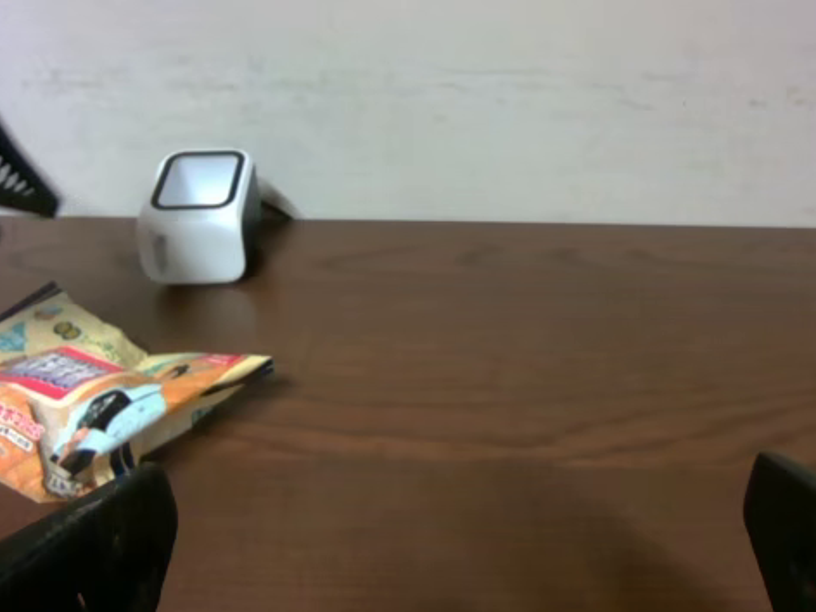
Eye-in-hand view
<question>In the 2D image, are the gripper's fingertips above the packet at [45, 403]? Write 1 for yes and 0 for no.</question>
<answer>0.</answer>
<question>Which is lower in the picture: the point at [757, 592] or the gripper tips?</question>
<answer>In the picture, the point at [757, 592] appears lower than the gripper tips.</answer>
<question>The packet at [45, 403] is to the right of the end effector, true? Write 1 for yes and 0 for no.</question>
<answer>0</answer>
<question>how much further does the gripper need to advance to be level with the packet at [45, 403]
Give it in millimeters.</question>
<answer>The along-axis distance from the fingertips to the packet at [45, 403] works out to 171 millimeters.</answer>
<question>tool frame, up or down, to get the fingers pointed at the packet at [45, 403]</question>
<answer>In the gripper's frame, the vertical direction toward the packet at [45, 403] is down.</answer>
